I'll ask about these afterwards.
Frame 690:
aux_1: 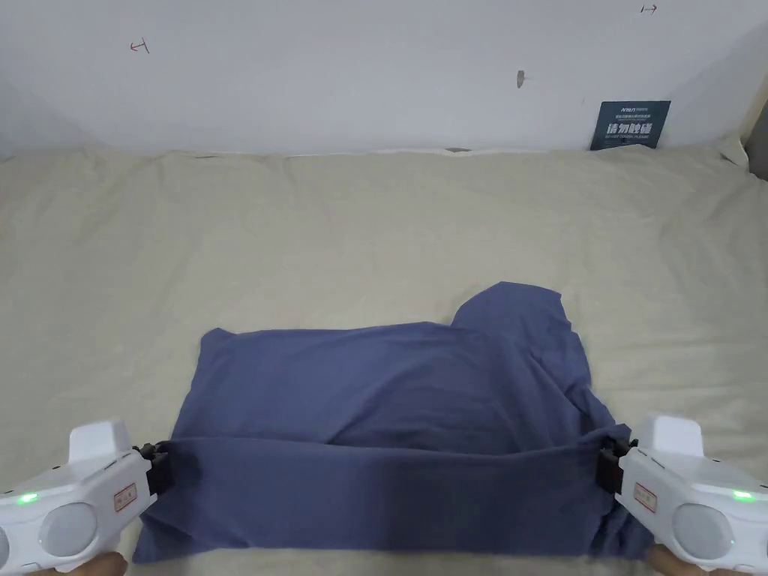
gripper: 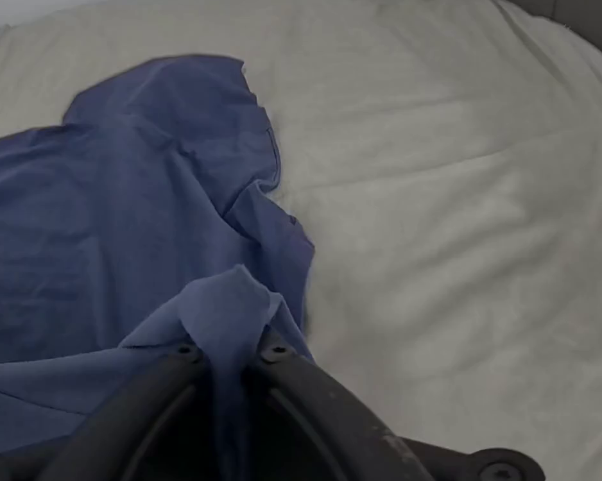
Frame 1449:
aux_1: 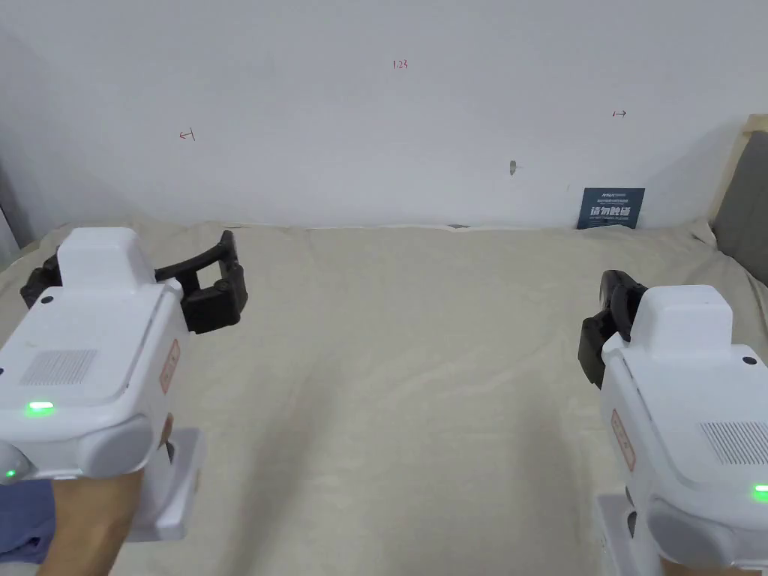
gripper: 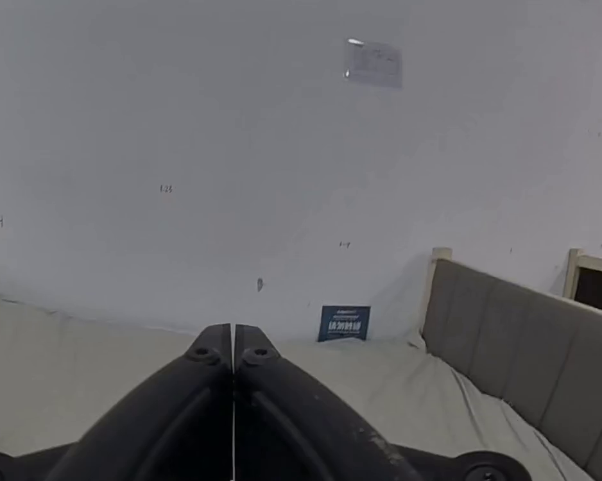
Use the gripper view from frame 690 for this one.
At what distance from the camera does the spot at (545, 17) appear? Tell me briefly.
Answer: It's roughly 47.6 cm from the lens.
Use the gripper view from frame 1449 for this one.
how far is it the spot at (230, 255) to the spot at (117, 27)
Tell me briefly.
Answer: Approximately 87.7 cm.
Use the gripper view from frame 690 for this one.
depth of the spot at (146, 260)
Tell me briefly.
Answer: 22.7 cm or so.
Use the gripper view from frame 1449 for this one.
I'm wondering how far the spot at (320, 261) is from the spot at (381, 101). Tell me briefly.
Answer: Close to 58.5 cm.
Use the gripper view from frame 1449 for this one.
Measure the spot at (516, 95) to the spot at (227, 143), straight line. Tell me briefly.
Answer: My estimate is 120.0 cm.
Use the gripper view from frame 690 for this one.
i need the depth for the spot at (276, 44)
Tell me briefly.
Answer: 43.2 cm from the camera.
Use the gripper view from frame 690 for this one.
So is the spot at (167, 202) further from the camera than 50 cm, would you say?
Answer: no
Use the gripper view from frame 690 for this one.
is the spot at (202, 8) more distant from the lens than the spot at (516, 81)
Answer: yes
